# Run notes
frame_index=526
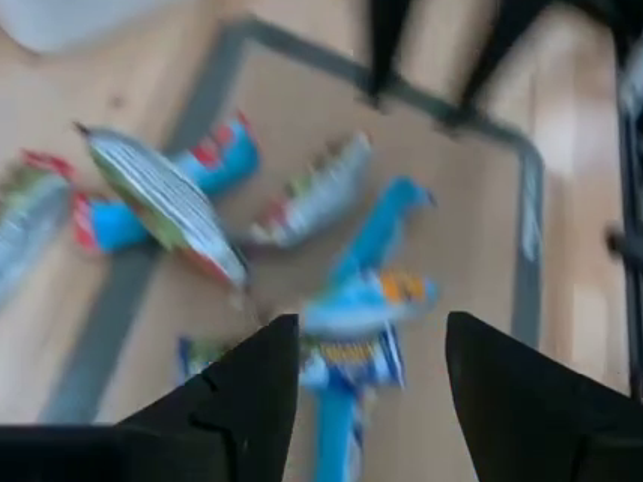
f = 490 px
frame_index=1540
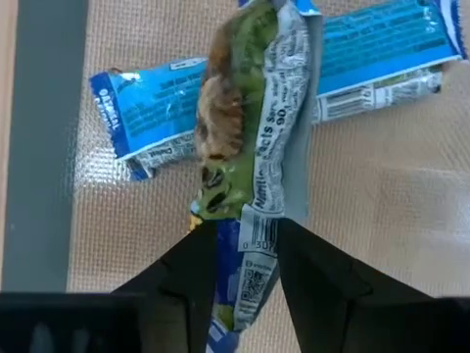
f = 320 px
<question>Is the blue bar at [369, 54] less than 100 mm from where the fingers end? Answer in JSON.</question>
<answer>{"result": true}</answer>
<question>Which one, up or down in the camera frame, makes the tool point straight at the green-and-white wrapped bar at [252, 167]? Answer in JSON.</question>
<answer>{"result": "up"}</answer>
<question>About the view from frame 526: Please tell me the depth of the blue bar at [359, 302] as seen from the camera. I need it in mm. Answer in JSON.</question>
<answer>{"result_mm": 287}</answer>
